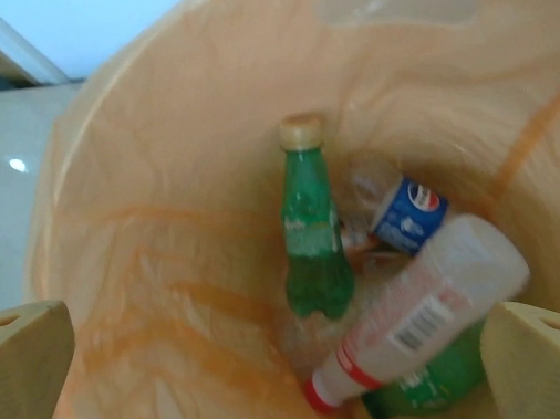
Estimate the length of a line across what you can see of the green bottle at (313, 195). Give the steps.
True size ≈ 15.3 cm
Opposite edges: (309, 116), (321, 311)
Size in the image = sqrt((321 - 309)^2 + (311 - 116)^2) = 195 px
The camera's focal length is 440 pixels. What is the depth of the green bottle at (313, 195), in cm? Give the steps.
Distance from the camera = focal length * true size / size in the image = 440 * 15.3 / 195 = 34.5 cm
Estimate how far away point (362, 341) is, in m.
0.30
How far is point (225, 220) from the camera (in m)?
0.34
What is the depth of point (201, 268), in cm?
30.5
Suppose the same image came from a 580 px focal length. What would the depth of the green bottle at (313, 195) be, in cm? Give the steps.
Distance from the camera = focal length * true size / size in the image = 580 * 15.3 / 195 = 45.5 cm
